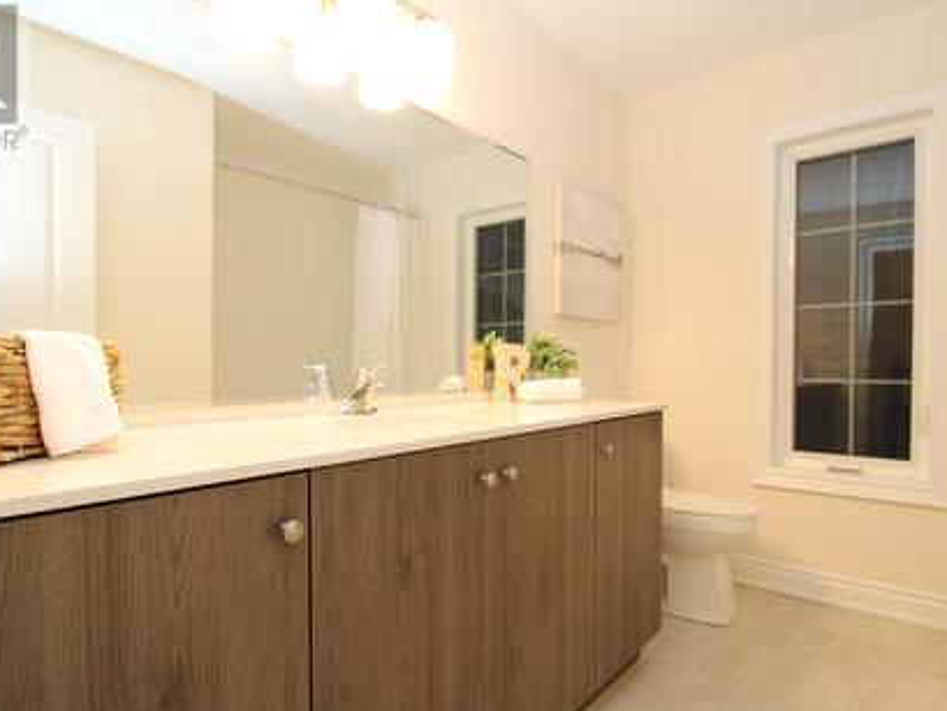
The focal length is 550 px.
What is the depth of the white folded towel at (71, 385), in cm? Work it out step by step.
Endpoints: (56, 330), (84, 451)
True span ≈ 16.8 cm
Apparent span = sqrt((84 - 56)^2 + (451 - 330)^2) = 124 px
Depth = focal length * true span / apparent span = 550 * 16.8 / 124 = 74.5 cm
